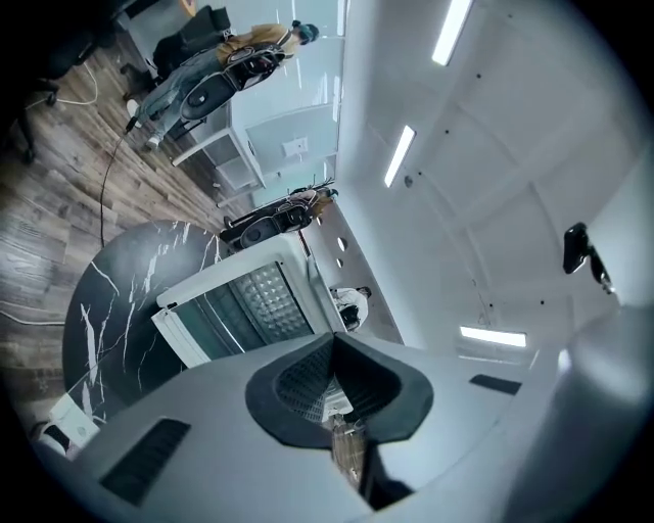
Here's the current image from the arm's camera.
For this image, determine the depth of point [367, 149]. In metres, please. Just the number.
3.17
Farther one, point [231, 229] or point [390, 350]?
point [231, 229]
Check whether the distance from the camera to point [296, 282] is below 0.4 metres.
Yep
Determine whether point [289, 368] is positioned farther from the camera than point [451, 280].
Nope
